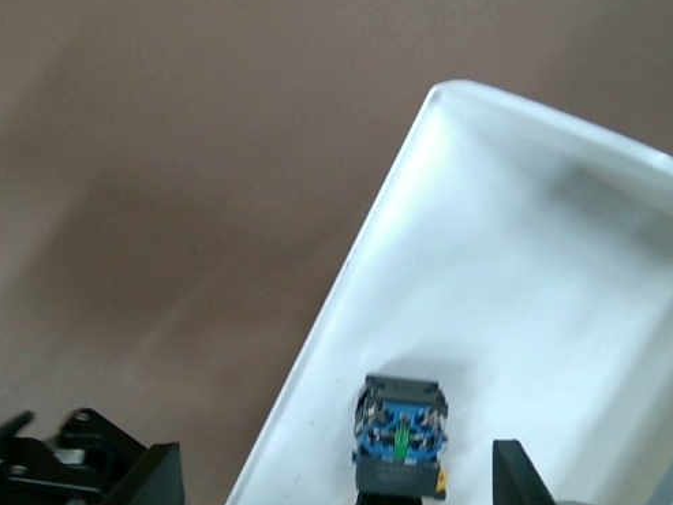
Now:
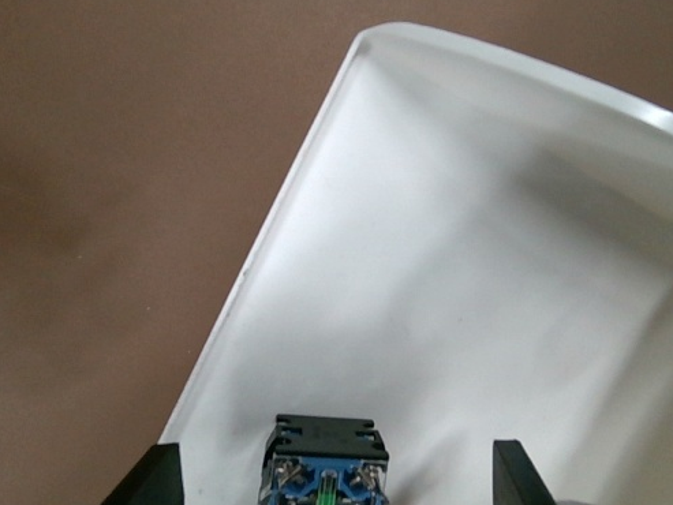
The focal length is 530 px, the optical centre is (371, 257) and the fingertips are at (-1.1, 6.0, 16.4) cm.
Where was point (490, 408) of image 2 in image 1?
[533, 373]
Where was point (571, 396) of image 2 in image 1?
[601, 365]
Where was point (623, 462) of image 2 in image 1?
[646, 424]
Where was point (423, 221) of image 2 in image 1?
[484, 229]
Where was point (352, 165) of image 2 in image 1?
[428, 189]
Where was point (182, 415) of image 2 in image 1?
[303, 370]
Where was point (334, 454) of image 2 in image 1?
[408, 401]
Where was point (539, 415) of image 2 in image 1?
[574, 380]
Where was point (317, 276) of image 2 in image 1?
[400, 272]
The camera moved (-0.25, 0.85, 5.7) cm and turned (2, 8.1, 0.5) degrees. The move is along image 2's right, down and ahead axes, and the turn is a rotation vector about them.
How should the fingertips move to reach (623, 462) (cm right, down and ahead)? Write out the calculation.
Same point in image 1: (646, 424)
Lens distortion: small
With the camera's turn undone = (646, 424) rotated by (-2, -8.1, -0.5) degrees = (561, 432)
Disparity in x = 561 − 623 = -62 px
Pixels from centre = 561 − 371 = 190 px
Depth = (focal length × move right − pixels from centre × move ahead) / disparity = (530 × (-0.25) − 190 × 5.7) / (-62) = (-132.5 − 1083) / (-62) = -1215.5 / (-62) = 19.6 cm
Right of the camera = (x − centre x) × depth / focal length = (623 − 371) × 19.6 / 530 = 9.3 cm
Down from the camera = (y − centre y) × depth / focal length = (462 − 257) × 19.6 / 530 = 7.6 cm
Offset = (right, down, depth) − fingertips = (9.3, 7.6, 19.6) − (-1.1, 6.0, 16.4) = (10.4, 1.6, 3.2) cm
If I closed now, would that point be between the fingertips? no
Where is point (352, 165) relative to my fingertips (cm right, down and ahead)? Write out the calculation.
Same point in image 1: (428, 189)
Lens distortion: small
With the camera's turn undone = (428, 189) rotated by (-2, -8.1, -0.5) degrees = (352, 208)
Disparity in y = 208 − 165 = 43 px
Pixels from centre = 208 − 257 = -49 px
Depth = (focal length × move down − pixels from centre × move ahead) / disparity = (530 × 0.85 − (-49) × 5.7) / 43 = (450.5 − (-279.3)) / 43 = 729.8 / 43 = 17.0 cm
Right of the camera = (x − centre x) × depth / focal length = (352 − 371) × 17.0 / 530 = -0.6 cm
Down from the camera = (y − centre y) × depth / focal length = (165 − 257) × 17.0 / 530 = -3.0 cm
Offset = (right, down, depth) − fingertips = (-0.6, -3.0, 17.0) − (-1.1, 6.0, 16.4) = (0.5, -9.0, 0.6) cm
If I closed now, would that point be between the fingertips? no
